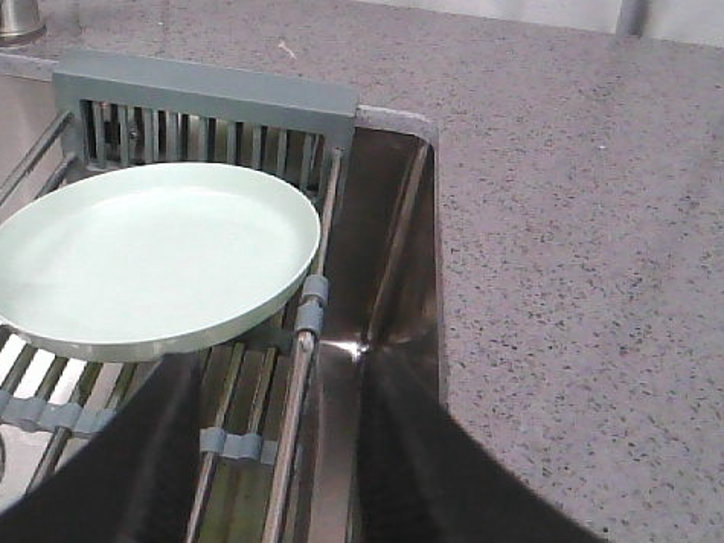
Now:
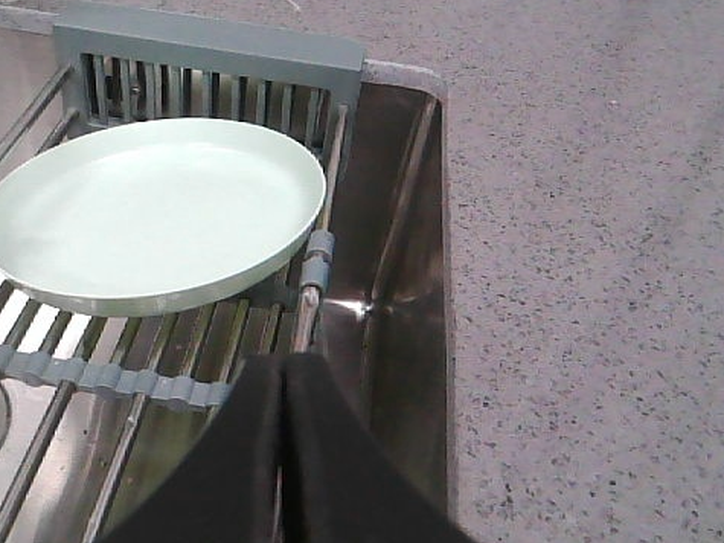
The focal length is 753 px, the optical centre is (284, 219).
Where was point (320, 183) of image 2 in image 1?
[315, 227]
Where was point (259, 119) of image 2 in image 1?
[255, 164]
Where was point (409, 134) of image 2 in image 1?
[402, 178]
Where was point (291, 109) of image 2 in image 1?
[286, 153]
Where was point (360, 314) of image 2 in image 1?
[356, 356]
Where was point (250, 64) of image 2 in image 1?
[246, 110]
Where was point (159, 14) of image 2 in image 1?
[157, 61]
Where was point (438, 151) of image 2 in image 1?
[431, 195]
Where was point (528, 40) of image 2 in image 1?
[517, 86]
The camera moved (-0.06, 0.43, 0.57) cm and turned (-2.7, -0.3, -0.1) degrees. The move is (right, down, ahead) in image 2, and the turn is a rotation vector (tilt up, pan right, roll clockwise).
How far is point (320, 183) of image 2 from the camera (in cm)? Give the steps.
Match in image 1: (315, 227)
Lens distortion: small
Corrected for the turn = (315, 227) rotated by (2.7, 0.3, 0.1) degrees = (319, 192)
Parallax in y = 192 − 183 = 9 px, too small to triangulate
Estimated depth ≈ 40.4 cm
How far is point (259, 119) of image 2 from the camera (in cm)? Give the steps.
Match in image 1: (255, 164)
Lens distortion: small
Corrected for the turn = (255, 164) rotated by (2.7, 0.3, 0.1) degrees = (259, 128)
Parallax in y = 128 − 119 = 9 px, too small to triangulate
Estimated depth ≈ 48.8 cm
